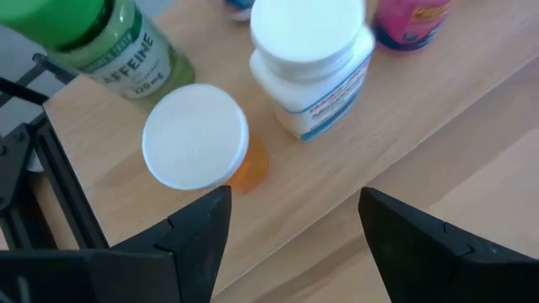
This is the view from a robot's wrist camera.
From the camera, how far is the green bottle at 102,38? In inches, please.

4.5 inches or so.

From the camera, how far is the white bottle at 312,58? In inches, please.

3.5 inches or so.

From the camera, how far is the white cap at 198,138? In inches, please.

4.1 inches or so.

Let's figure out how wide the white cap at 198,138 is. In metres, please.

About 0.043 metres.

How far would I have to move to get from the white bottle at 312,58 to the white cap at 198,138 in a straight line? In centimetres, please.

About 5.1 centimetres apart.

